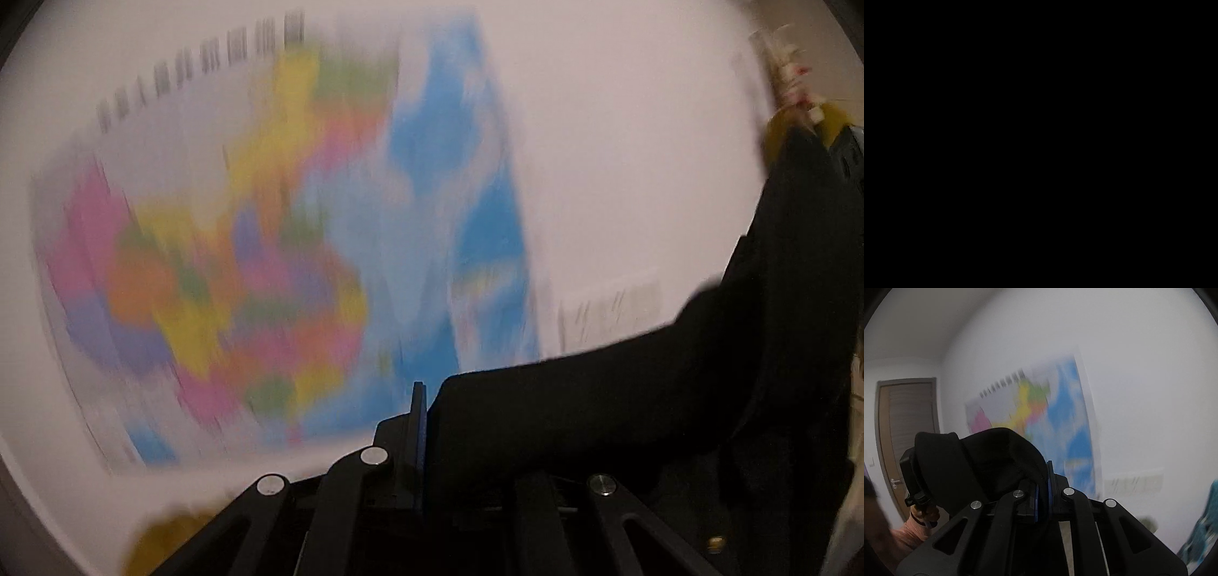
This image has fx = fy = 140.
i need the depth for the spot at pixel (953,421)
I'd estimate 1.081 metres.
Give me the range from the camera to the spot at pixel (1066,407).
It's roughly 0.526 metres from the lens.
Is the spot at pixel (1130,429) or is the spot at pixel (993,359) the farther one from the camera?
The spot at pixel (993,359) is the more distant one.
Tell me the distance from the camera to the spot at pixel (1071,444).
That's 0.538 metres.
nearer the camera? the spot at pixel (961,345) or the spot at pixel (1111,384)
The spot at pixel (1111,384) is closer to the camera.
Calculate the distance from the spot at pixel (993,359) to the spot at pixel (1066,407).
~0.539 metres
